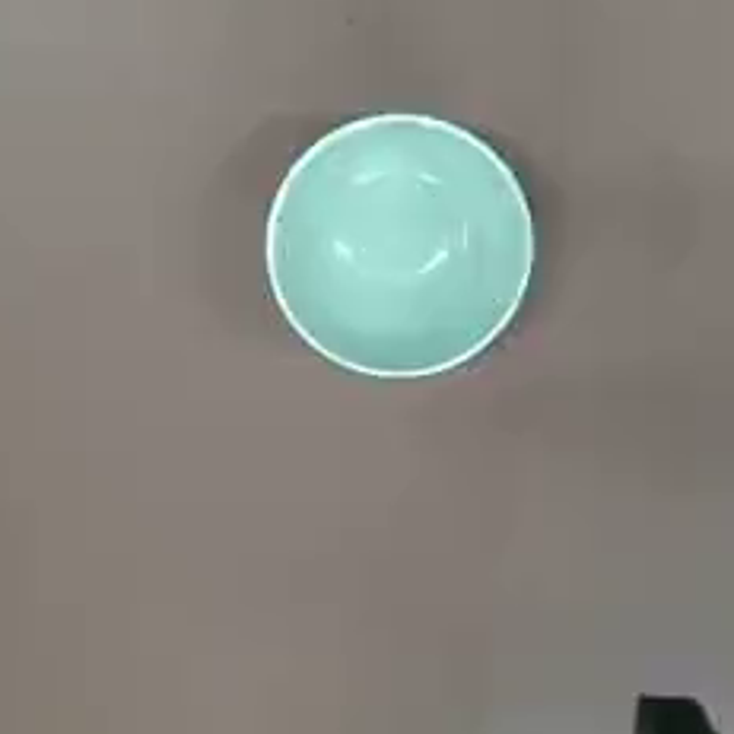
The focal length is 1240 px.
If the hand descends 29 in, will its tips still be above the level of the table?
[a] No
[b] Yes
[a]

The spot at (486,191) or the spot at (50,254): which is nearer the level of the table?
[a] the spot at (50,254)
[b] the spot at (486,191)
[a]

